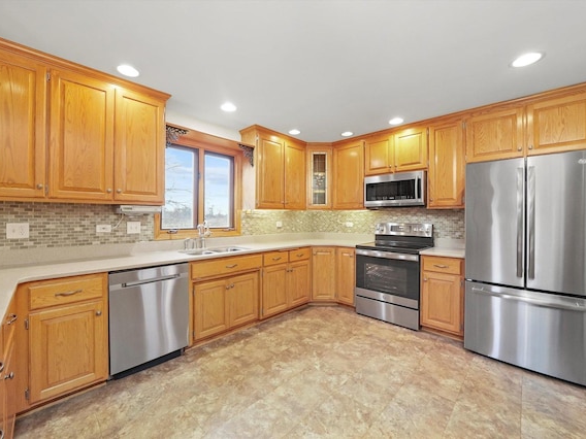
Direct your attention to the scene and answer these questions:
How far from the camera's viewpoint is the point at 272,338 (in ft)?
9.00

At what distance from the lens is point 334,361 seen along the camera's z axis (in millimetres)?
2347

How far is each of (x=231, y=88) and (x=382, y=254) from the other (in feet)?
8.00

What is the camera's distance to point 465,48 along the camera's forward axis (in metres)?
1.81

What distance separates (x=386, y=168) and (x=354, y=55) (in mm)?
1917

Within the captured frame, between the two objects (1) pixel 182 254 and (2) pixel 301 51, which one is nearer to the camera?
(2) pixel 301 51

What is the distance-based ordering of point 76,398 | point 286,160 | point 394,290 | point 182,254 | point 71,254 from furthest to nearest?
1. point 286,160
2. point 394,290
3. point 182,254
4. point 71,254
5. point 76,398

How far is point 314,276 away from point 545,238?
95.2 inches

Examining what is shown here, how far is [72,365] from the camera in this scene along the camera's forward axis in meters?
1.75

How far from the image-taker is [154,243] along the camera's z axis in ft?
8.83

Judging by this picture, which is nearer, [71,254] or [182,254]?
[71,254]

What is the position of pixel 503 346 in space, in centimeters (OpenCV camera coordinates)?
(184, 112, 239)

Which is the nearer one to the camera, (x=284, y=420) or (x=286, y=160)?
(x=284, y=420)

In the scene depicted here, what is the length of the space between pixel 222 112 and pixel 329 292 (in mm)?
2687

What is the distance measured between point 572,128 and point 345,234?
2692 mm

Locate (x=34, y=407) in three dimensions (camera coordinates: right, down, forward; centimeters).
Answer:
(-166, 121, 164)

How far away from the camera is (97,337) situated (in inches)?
73.0

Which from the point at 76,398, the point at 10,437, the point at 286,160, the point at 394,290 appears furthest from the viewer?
the point at 286,160

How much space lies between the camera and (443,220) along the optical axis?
11.1 ft

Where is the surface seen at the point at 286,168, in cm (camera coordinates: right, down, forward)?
(-10, -73, 377)

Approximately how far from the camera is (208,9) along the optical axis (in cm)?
144

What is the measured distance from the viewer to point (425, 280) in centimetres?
297

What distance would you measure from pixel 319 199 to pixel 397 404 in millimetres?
2780
